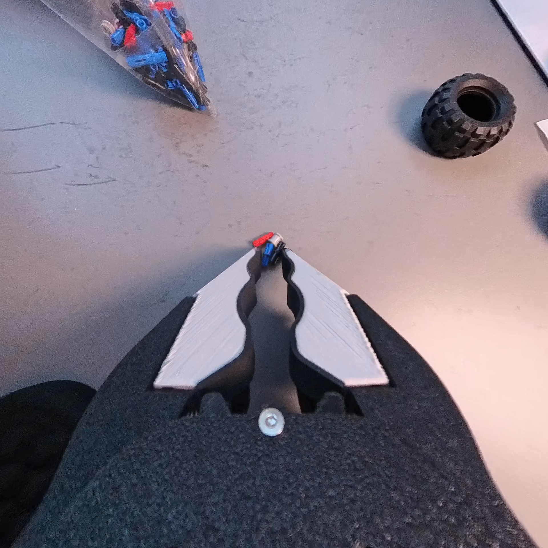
Input: Q: distance between the spot at (520, 59) and the spot at (225, 238)? (in inches) Tell me briefly.
Output: I'd say 11.3 inches.
Input: Range to the spot at (250, 23)? (in inches) Tell me briefly.
Output: I'd say 7.6 inches.
Input: The spot at (501, 350) and the spot at (262, 369): distance? (in inches) Tell me briefly.
Output: Roughly 6.0 inches in a straight line.
Input: Calculate the distance from the spot at (547, 95) to the spot at (250, 23). (in inches) Tell me briefly.
Output: Somewhere around 9.8 inches.
